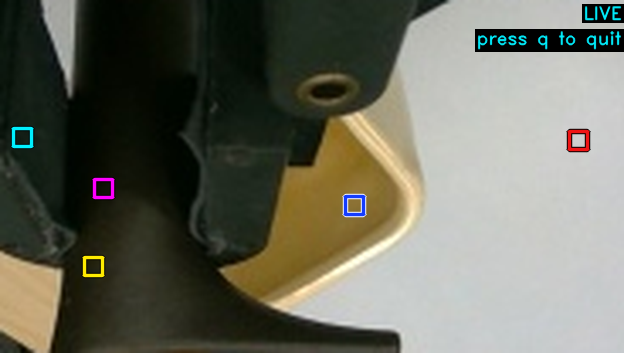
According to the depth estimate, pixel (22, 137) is 7.5 cm from the camera.
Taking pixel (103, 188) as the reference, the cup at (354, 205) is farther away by 11.5 cm.
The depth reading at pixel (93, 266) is 9.1 cm.
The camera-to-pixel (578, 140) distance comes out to 31.5 cm.
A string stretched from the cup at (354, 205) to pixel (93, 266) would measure 12.3 cm.
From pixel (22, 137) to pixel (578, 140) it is 27.5 cm.
